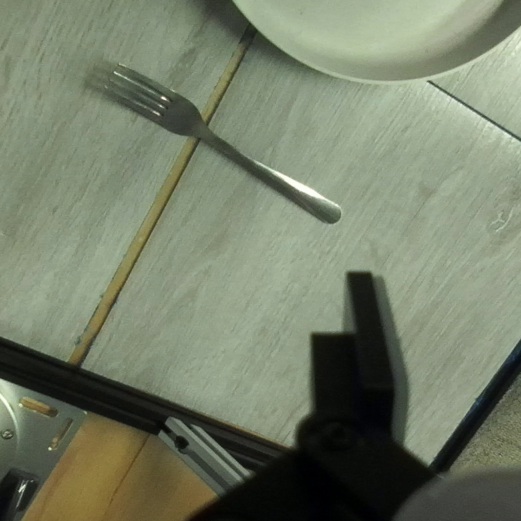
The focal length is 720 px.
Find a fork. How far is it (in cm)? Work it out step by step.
Location: (147, 97)
Endpoints: (109, 75), (341, 210)
Size in pixels = sqrt((341 - 109)**2 + (210 - 75)**2) = 268 px
Real size ~ 17.8 cm
Depth = focal length * real size / size in pixels = 720 * 17.8 / 268 = 47.8 cm
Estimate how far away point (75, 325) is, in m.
0.509
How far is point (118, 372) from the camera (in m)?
0.531
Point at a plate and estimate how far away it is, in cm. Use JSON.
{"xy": [382, 12], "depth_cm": 45.8}
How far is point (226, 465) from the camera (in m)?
0.520
